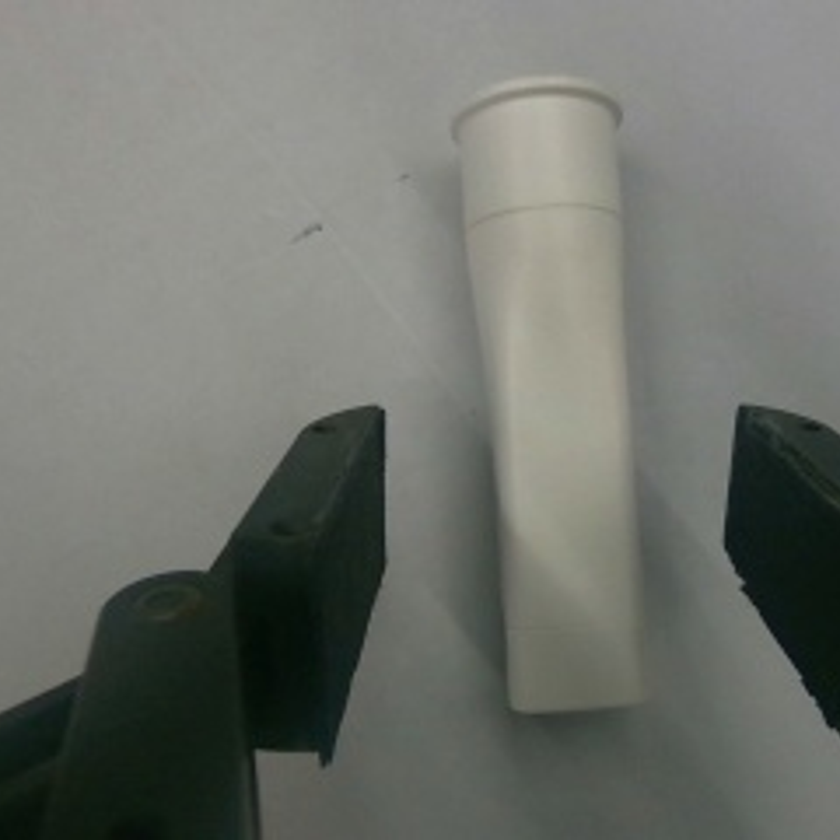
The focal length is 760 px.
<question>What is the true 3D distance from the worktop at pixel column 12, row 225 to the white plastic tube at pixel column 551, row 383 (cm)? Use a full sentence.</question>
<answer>The Euclidean distance from the worktop to the white plastic tube measures 9.7 centimetres.</answer>
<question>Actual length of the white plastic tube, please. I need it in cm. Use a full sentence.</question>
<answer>The maximum extent of the white plastic tube is roughly 9.3 centimetres.</answer>
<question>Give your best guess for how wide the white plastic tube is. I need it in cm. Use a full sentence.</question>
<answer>The width of the white plastic tube is 2.0 centimetres.</answer>
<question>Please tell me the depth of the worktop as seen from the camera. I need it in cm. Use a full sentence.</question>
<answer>From the look of it, the worktop is 13.0 centimetres from the camera.</answer>
